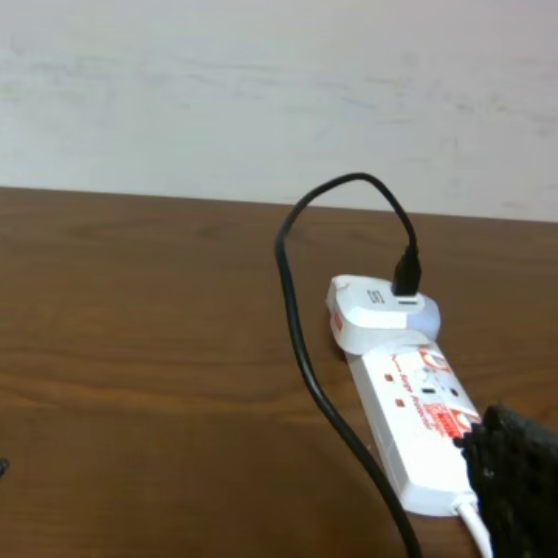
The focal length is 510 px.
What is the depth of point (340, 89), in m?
0.56
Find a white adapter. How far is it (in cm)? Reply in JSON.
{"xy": [420, 409], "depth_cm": 30.9}
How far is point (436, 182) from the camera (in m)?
0.62
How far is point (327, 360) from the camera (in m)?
0.38
